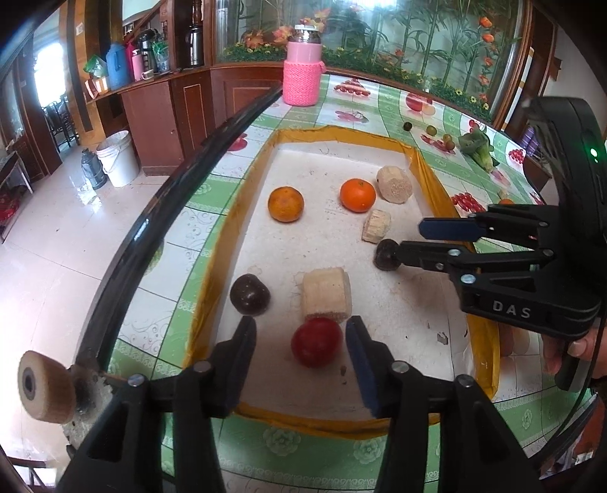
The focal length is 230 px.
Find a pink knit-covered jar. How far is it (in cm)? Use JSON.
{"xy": [304, 76], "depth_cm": 34.8}
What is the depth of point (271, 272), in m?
0.179
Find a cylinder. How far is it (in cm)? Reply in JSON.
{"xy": [395, 184], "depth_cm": 22.6}
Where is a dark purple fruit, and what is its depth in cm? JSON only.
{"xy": [385, 258], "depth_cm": 17.8}
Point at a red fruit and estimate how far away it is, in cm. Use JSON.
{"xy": [317, 341], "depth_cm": 12.5}
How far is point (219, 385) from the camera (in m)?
0.068
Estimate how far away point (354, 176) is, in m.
0.265
